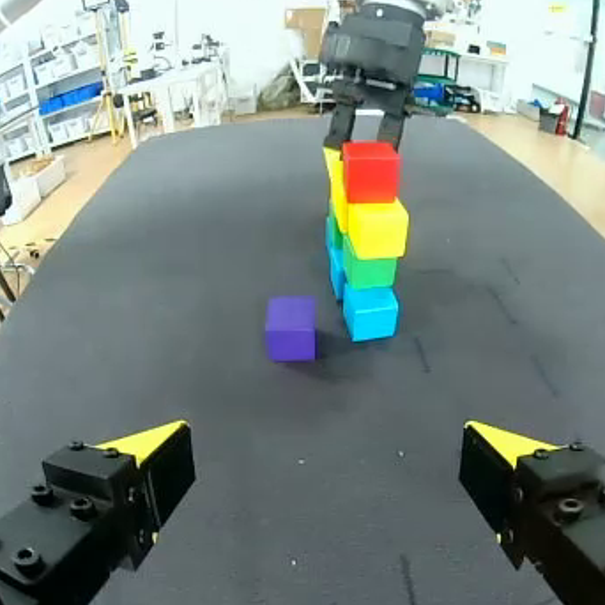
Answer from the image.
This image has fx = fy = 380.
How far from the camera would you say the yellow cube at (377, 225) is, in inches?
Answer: 8.5 in.
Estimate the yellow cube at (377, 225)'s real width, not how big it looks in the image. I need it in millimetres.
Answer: About 36 mm.
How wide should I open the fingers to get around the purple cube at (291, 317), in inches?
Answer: Roughly 1.2 in.
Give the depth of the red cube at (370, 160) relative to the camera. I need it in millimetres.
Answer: 204 mm.
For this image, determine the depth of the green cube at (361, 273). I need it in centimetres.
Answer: Its depth is about 24.0 cm.
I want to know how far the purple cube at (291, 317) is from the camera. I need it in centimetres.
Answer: About 23.2 cm from the camera.
